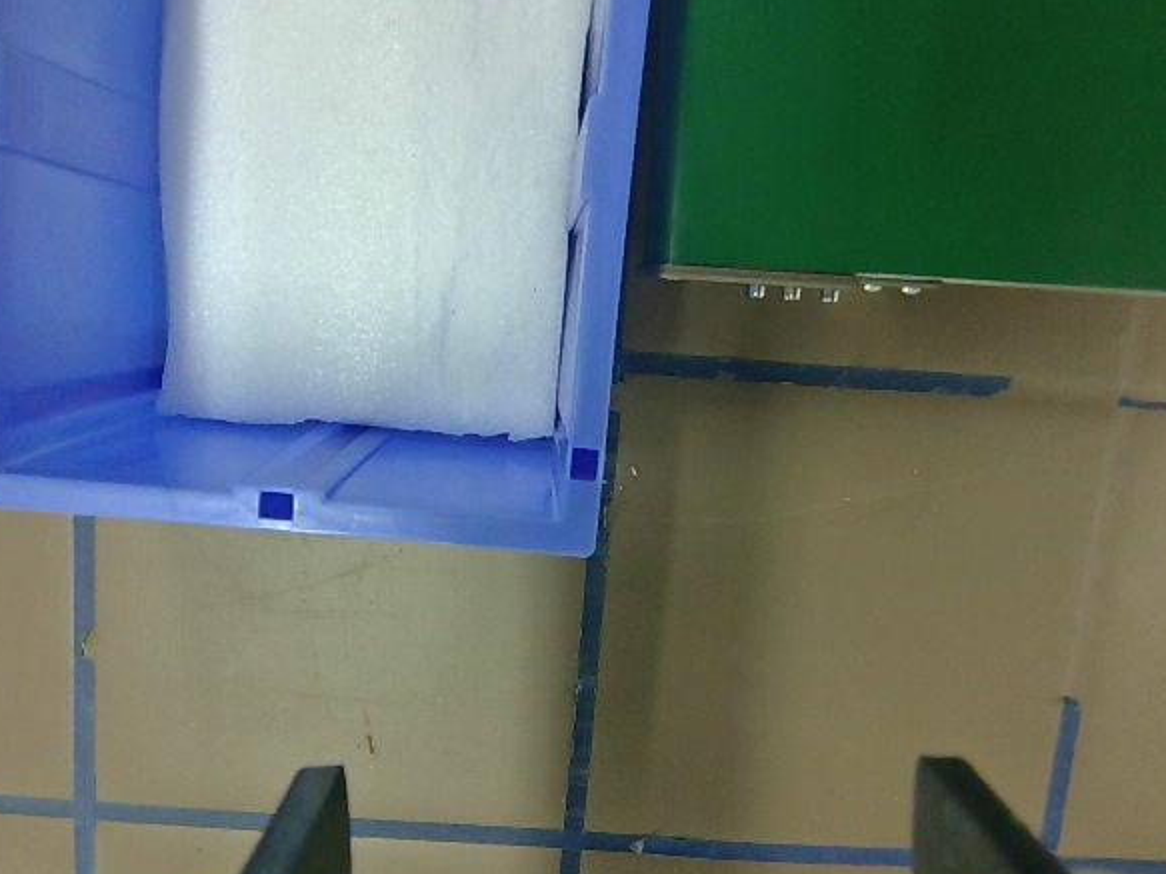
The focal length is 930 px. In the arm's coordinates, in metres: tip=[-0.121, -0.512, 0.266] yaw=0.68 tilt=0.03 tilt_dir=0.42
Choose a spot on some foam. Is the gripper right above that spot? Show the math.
Foam: at (371, 127)
Going straight down, the gripper lands at: (567, 504)
Error right in the picture ~ -0.078 m
Error up in the picture ~ 0.165 m
Picture right, in the arm's axes = (cos(yaw), sin(yaw)) = (cos(0.68), sin(0.68)) = (0.778, 0.629)
Picture up, in the arm's axes = (-sin(yaw), cos(yaw)) = (-0.629, 0.778)
Move = error right * picture right + error up * picture up = -0.078 * (0.778, 0.629) + 0.165 * (-0.629, 0.778) = (-0.164, 0.079) m
Target = tip + move = (-0.121, -0.512) + (-0.164, 0.079) = (-0.285, -0.433) m
Distance to move = sqrt((-0.164)**2 + 0.079**2) = 0.182 m
Lined up (within 0.02 m)? 0.182 >= 0.02, so no
